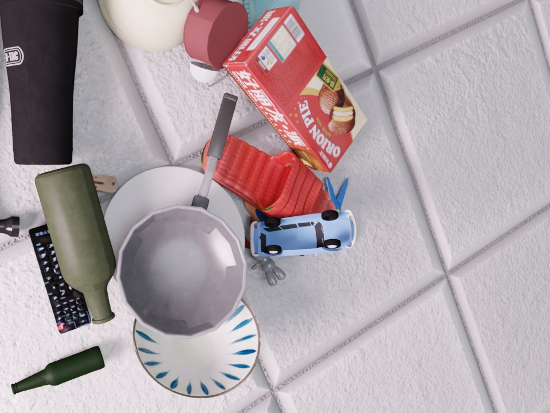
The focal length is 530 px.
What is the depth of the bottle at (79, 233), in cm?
68.2
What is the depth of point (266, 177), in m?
0.77
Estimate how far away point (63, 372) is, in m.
0.70
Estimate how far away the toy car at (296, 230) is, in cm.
76.6
